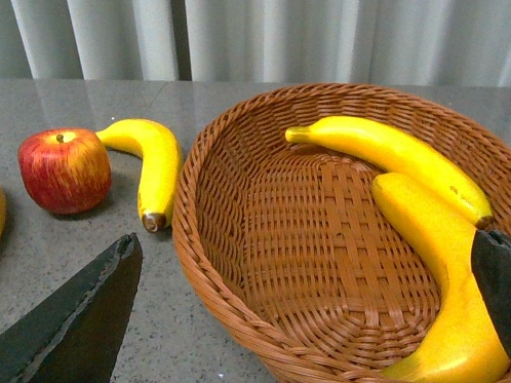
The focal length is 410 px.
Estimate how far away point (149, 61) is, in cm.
65.5
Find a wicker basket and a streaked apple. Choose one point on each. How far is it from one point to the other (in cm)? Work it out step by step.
Wicker basket: pixel (288, 253), depth ≈ 30.1 cm
Streaked apple: pixel (63, 161), depth ≈ 32.6 cm
Difference across the image ≈ 19.1 cm
Depth difference = 32.6 - 30.1 = 2.5 cm
Total distance = √(difference across the image² + depth difference²) = √(19.1² + 2.5²) = 19.3 cm
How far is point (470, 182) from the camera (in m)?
0.309
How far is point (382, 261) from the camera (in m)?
0.294
